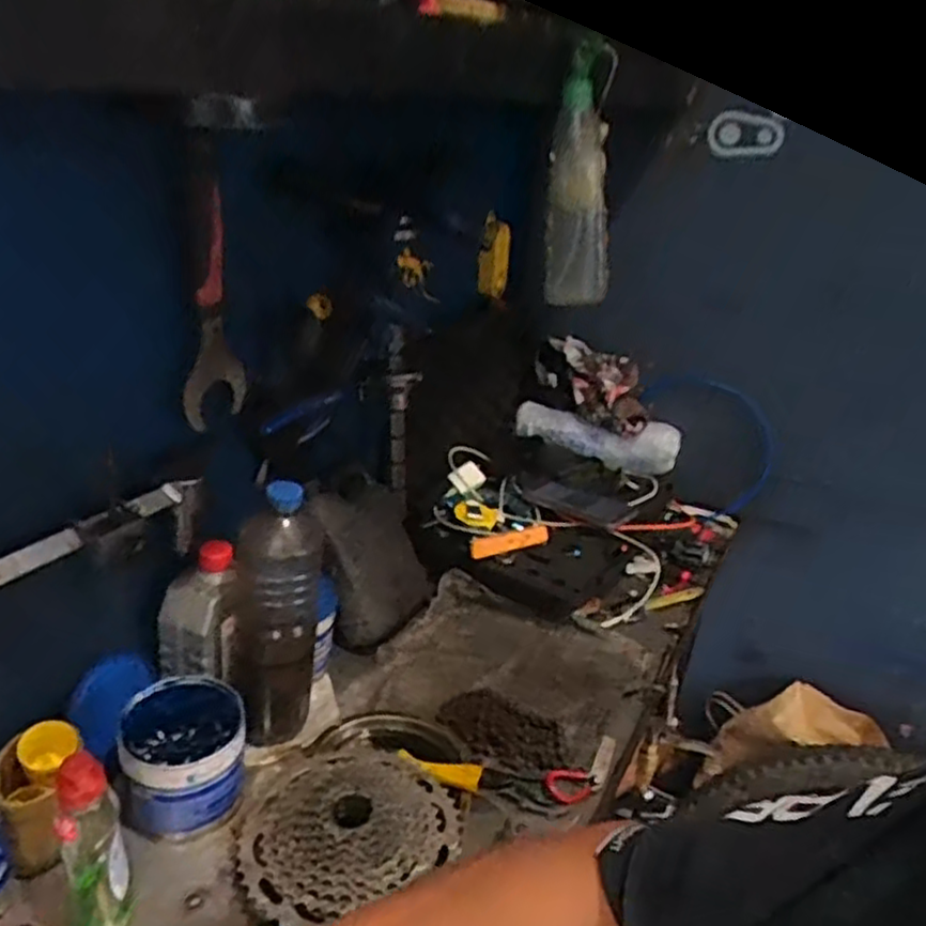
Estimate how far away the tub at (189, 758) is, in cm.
68.5
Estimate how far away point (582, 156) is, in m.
0.721
